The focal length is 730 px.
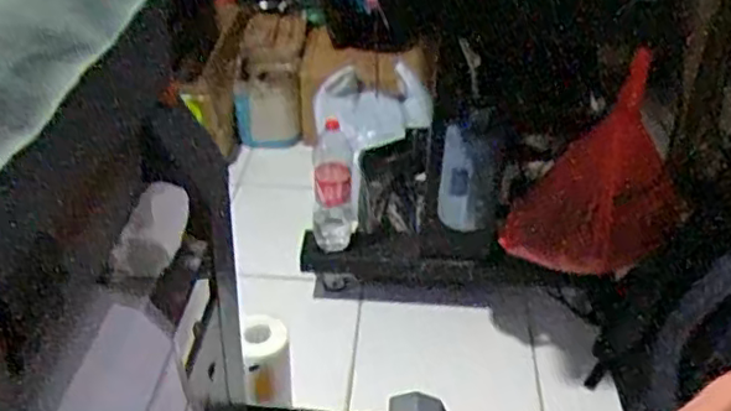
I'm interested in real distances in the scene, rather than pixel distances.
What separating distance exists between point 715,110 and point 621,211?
0.318 meters

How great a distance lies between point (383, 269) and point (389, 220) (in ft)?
0.396

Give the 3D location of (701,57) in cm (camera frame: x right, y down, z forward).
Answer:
(64.9, -28.5, 141.0)

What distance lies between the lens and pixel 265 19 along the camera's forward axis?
6.366 feet

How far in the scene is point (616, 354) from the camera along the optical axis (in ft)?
4.889

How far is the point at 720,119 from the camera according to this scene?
145.4 cm

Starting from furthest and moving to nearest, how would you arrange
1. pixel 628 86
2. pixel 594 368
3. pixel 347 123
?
1. pixel 347 123
2. pixel 594 368
3. pixel 628 86

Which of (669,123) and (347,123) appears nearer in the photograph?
(669,123)

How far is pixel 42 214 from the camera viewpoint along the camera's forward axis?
32.4cm

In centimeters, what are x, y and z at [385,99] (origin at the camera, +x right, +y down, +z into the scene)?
(5.2, -26.9, 185.8)

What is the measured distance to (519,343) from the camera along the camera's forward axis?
1.569 meters

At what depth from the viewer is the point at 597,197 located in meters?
1.360

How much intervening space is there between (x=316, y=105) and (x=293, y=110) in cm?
6.9

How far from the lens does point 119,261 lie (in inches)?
15.02

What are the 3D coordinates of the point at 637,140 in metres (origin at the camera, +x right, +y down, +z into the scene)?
(0.504, -0.121, 1.356)

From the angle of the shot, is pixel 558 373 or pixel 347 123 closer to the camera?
pixel 558 373

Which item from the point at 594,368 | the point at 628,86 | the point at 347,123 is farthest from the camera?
the point at 347,123

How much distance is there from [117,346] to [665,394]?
4.105 ft

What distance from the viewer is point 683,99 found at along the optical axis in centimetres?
141.5

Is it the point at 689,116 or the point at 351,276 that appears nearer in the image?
the point at 689,116

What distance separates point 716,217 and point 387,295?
0.704 meters

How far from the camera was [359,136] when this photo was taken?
1.832 metres

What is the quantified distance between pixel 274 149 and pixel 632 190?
923mm
